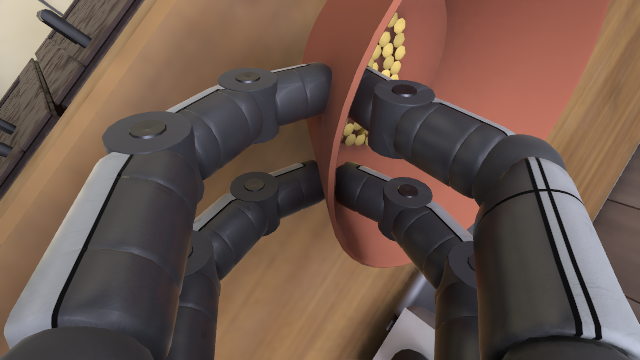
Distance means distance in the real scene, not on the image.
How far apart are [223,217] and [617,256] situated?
684mm

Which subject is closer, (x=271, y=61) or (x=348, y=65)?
(x=348, y=65)

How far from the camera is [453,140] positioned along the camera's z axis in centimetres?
8.6

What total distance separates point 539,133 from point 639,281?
530 millimetres

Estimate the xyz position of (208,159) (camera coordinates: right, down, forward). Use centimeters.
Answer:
(-2.5, -0.5, 8.7)

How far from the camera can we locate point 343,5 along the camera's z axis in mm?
127

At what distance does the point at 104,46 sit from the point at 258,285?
0.25 meters

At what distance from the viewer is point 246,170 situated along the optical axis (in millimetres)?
222

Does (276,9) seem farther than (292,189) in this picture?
Yes

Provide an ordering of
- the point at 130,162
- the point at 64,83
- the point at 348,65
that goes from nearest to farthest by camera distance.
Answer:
the point at 130,162, the point at 348,65, the point at 64,83

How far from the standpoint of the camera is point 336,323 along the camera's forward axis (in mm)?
317

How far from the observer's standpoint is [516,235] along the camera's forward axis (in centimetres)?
6.0

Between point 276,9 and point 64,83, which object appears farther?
point 64,83

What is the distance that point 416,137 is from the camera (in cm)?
9.2

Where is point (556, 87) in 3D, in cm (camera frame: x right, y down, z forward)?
(11.5, -4.5, 18.9)

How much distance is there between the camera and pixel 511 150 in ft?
0.26

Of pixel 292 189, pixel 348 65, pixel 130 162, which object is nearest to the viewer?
pixel 130 162

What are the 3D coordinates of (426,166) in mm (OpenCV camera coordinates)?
(26, -3, 93)

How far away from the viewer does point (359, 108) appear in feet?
0.35

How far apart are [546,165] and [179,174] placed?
0.07 metres

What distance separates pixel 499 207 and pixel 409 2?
0.13 m

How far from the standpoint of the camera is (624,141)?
592 mm

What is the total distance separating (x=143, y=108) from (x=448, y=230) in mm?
144
